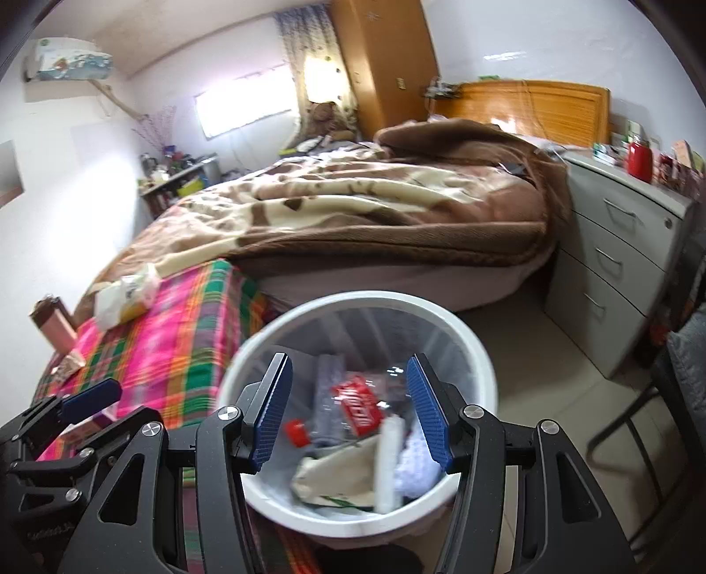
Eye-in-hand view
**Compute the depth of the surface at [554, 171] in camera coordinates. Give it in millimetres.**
Around 523 mm

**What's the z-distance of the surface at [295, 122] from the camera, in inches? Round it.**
Around 86 in

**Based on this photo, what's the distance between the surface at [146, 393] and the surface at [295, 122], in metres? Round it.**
Around 2.61 m

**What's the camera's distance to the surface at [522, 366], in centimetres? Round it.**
Around 69 cm

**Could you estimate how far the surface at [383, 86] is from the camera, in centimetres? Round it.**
Around 151 cm

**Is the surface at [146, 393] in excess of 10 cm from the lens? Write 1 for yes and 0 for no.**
1

